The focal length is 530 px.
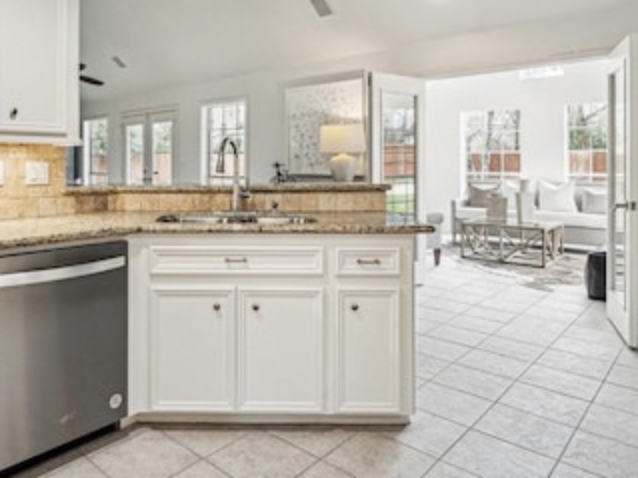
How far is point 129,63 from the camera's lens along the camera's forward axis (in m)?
6.98

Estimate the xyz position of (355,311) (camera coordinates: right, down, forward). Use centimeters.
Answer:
(13, 29, 238)

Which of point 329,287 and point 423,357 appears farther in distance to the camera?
point 423,357

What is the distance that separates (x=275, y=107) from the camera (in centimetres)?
649

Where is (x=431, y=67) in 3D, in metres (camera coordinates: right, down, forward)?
(1.08, -1.76, 5.42)

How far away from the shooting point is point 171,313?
2.29m

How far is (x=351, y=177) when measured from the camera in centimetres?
542

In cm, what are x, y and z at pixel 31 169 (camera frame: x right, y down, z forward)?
(-146, -35, 245)

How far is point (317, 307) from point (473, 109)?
729 cm

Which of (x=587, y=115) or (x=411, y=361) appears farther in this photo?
(x=587, y=115)

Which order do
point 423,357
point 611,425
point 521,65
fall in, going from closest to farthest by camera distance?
point 611,425, point 423,357, point 521,65

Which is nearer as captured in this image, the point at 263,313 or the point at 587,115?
the point at 263,313

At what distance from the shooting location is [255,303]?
2321mm

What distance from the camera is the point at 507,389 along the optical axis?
3.11 metres

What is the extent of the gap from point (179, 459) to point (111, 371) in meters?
0.44

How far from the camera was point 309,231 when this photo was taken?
7.40 feet

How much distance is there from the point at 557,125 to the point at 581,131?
312 millimetres

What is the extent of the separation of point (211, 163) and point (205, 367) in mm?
5335

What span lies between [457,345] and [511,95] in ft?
19.4

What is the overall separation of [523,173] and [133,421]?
7615 millimetres

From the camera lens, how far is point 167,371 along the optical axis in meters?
2.33

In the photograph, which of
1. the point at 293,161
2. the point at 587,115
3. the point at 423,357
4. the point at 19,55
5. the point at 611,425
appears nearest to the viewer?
the point at 19,55

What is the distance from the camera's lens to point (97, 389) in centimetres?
213
